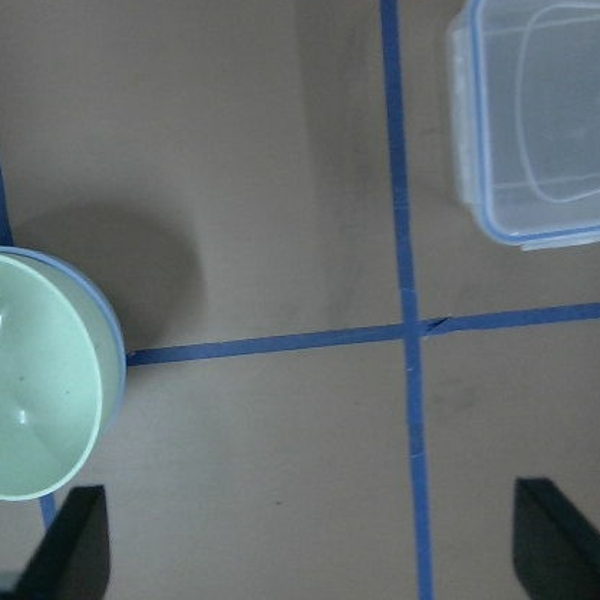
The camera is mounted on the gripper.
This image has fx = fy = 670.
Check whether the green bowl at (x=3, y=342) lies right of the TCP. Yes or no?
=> No.
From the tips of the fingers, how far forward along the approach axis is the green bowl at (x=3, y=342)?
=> Around 24.8 cm.
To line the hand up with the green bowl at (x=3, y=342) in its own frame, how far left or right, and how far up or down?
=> Left by 16.8 cm, down by 2.3 cm.
